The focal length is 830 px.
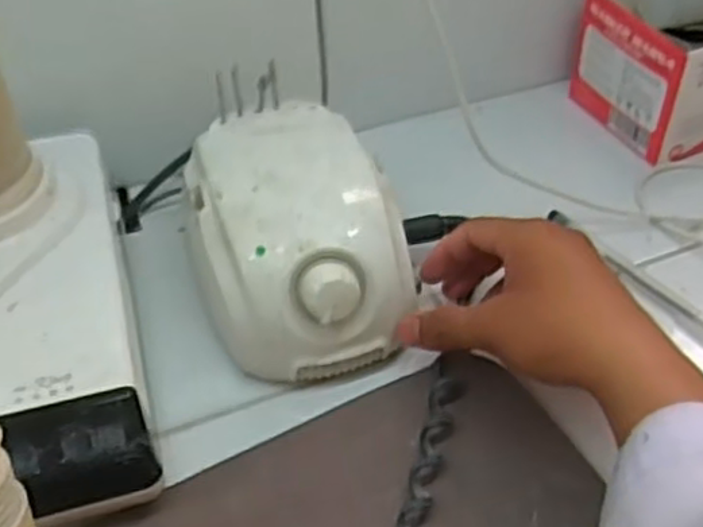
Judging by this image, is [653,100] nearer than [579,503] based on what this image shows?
No

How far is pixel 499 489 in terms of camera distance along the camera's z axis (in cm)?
38.7

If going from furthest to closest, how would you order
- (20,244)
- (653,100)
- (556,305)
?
1. (653,100)
2. (20,244)
3. (556,305)

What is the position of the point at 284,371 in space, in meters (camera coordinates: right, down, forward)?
(-0.033, 0.055, 0.427)

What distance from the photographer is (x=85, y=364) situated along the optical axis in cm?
37.0

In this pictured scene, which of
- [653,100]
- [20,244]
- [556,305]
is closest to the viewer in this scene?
[556,305]

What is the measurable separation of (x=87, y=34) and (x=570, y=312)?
0.36 meters

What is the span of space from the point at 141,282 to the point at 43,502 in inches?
6.68

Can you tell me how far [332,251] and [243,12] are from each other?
0.23 meters

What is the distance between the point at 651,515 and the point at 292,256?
20.7 cm

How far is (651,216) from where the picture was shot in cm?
52.4

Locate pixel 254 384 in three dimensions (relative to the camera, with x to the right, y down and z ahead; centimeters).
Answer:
(-4.9, 6.5, 44.5)

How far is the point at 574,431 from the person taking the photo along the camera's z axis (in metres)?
0.40

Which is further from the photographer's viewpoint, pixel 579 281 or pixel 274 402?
pixel 274 402

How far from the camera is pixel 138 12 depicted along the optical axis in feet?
1.83

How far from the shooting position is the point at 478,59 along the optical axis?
2.068ft

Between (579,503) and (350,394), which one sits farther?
(350,394)

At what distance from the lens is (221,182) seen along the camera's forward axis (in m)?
0.43

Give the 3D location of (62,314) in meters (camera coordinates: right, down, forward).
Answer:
(-0.126, 0.024, 0.389)

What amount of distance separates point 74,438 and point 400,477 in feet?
0.47

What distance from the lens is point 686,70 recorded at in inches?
20.19

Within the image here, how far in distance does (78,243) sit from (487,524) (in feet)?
0.77

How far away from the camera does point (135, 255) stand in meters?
0.52
